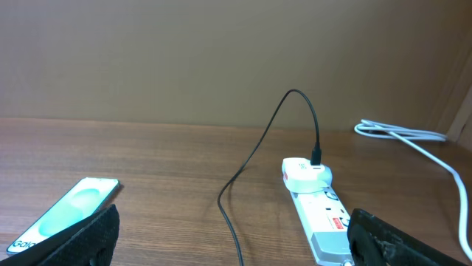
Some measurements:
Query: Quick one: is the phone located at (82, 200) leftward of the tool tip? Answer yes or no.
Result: yes
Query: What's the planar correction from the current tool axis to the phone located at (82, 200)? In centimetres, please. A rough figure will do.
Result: left 23 centimetres, down 17 centimetres
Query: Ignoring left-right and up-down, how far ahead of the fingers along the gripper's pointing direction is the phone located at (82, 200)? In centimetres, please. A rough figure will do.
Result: 21 centimetres
